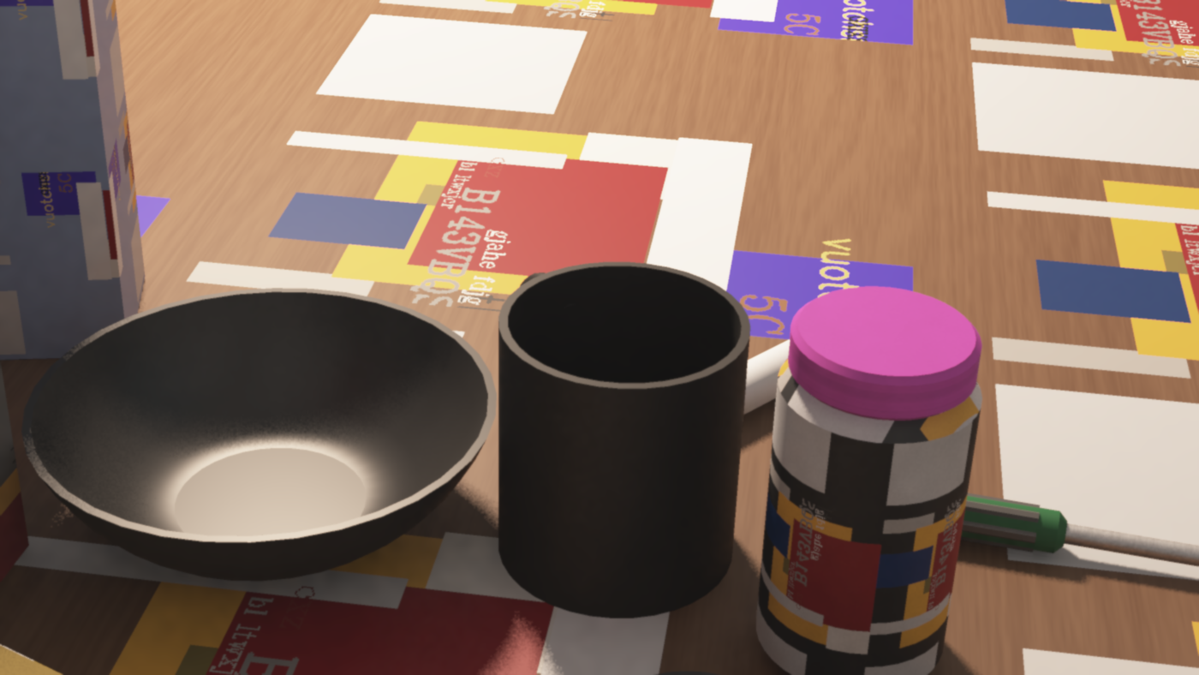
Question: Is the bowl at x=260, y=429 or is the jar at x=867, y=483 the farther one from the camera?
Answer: bowl

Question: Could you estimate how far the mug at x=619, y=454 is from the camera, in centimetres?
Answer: 59.0

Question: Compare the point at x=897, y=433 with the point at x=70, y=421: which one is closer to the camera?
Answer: point at x=897, y=433

